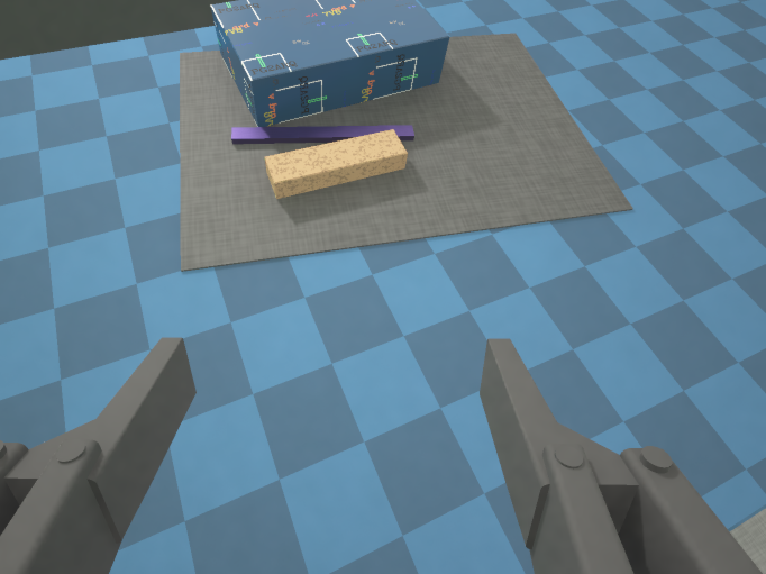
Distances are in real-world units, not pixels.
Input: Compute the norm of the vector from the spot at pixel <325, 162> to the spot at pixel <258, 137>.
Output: 0.068 meters.
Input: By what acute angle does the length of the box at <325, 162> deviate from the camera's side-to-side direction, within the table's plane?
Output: 23°.
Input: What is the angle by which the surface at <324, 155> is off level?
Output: 0°.
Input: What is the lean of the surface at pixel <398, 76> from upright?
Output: 0°.
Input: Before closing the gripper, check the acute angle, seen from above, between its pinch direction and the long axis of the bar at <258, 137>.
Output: 7°.
